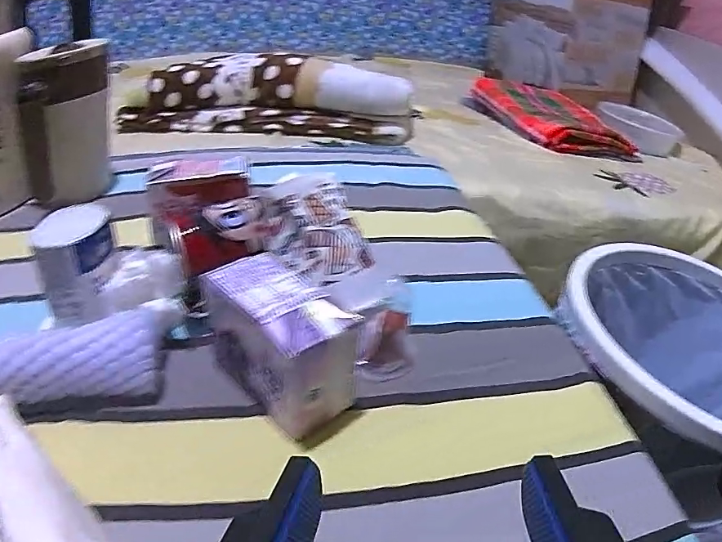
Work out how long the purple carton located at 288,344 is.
8.4 centimeters
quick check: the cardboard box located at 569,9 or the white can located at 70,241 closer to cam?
the white can
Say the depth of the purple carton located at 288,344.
18.2 centimeters
